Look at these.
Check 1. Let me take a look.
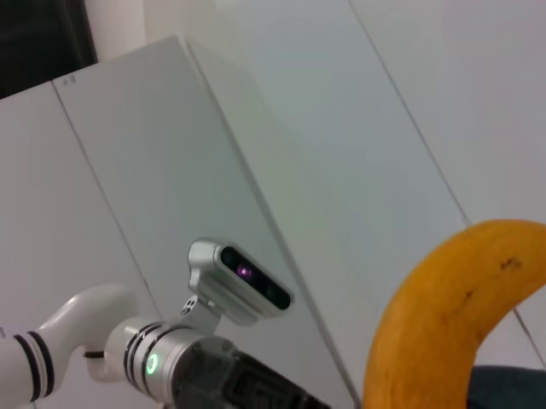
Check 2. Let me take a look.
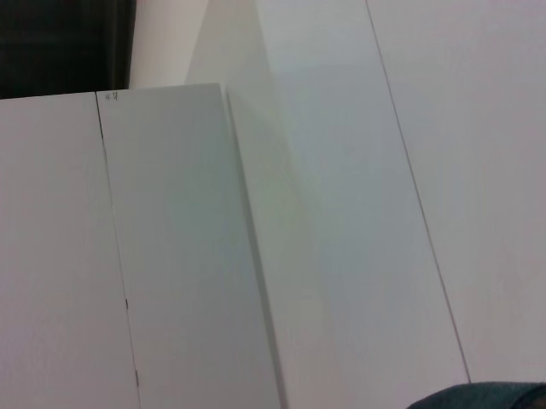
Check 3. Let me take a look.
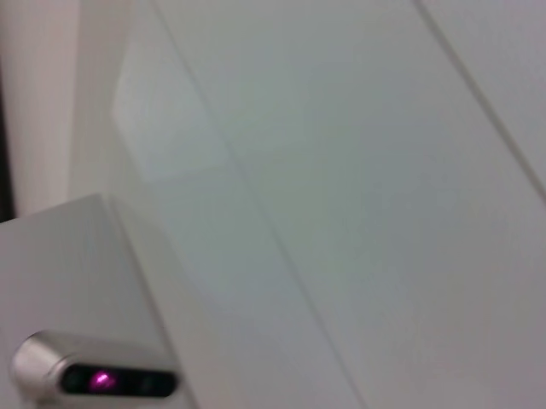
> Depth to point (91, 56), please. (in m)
1.32 meters
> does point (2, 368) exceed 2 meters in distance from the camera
no
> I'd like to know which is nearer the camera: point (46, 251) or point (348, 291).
point (348, 291)
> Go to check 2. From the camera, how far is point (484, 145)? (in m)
0.59 meters
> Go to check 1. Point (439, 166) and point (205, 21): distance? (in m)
0.84 meters
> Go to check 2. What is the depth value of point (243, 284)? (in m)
1.50 meters
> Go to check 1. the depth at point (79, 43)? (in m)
3.47 meters
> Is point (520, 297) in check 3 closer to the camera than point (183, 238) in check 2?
yes
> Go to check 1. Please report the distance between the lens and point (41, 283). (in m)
1.38 meters
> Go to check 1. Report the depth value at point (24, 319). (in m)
1.37 meters
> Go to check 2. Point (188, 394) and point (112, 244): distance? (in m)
0.46 meters
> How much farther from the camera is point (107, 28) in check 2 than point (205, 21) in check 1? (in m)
2.24 meters
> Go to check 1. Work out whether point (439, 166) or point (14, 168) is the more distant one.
point (14, 168)
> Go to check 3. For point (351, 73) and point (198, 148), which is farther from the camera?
point (198, 148)
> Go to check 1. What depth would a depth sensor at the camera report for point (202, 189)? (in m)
1.45 meters
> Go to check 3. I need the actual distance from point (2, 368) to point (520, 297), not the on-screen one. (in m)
1.35 meters
